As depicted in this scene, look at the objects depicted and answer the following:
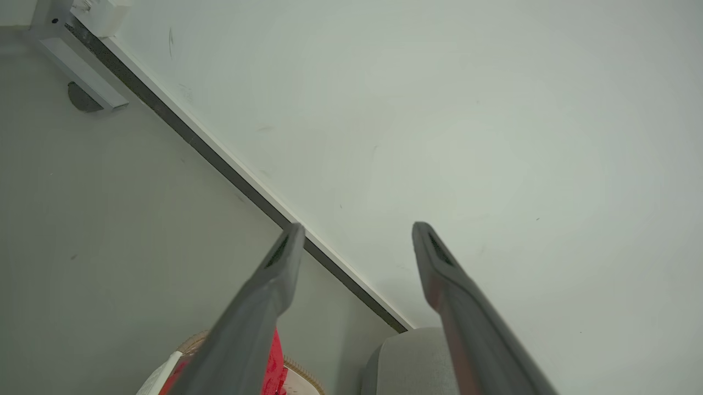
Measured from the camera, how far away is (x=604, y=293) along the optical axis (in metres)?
0.791

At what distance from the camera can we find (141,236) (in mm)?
496

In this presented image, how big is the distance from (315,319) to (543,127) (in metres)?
0.726

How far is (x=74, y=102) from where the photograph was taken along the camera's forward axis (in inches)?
19.63

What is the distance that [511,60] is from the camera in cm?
51.2

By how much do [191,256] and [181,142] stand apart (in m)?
0.310

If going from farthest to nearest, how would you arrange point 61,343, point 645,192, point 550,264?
point 550,264 > point 645,192 > point 61,343

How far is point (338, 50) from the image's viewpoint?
0.538m

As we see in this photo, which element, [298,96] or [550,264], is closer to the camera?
[298,96]

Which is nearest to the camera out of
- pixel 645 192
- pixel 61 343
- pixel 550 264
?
pixel 61 343

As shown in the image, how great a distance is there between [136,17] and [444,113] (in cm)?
69.7

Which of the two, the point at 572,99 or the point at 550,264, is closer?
the point at 572,99

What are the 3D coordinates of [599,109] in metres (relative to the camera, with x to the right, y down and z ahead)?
(0.517, -0.210, 0.534)

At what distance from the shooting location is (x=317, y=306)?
2.508 feet

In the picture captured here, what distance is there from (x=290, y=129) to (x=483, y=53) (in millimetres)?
438

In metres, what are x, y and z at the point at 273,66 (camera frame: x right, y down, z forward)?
(-0.169, -0.310, 0.568)

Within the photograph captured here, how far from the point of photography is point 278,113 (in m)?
0.623

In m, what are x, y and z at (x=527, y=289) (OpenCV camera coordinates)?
(0.548, 0.251, 0.821)

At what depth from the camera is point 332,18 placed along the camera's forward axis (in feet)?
1.672

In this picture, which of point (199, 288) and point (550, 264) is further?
point (550, 264)

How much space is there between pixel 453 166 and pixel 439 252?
603mm

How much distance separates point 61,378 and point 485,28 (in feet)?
2.853

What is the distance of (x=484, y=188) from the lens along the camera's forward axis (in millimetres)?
662
